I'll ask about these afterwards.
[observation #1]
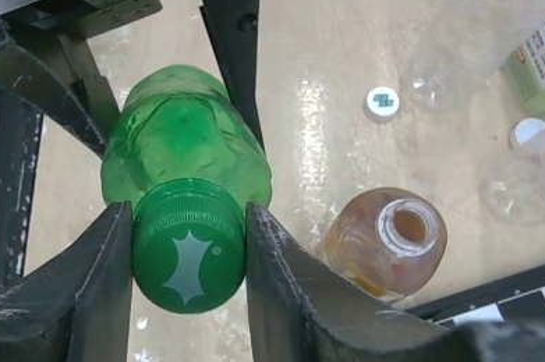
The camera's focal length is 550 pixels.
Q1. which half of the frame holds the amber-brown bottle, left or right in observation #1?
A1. Right.

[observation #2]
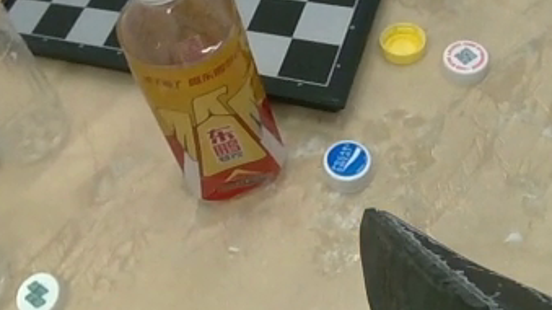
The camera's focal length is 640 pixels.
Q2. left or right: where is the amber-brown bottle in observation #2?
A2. Left.

